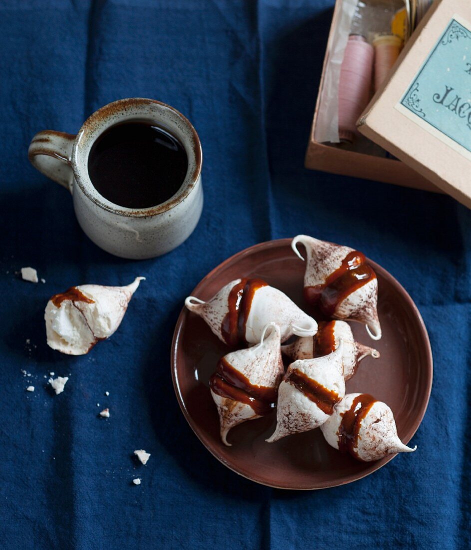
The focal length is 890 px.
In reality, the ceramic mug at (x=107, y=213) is 9.9cm wide.
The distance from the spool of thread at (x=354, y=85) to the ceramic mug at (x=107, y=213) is 21.1cm.
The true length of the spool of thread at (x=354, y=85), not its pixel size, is 7.8cm.
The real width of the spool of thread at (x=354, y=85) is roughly 2.3cm.
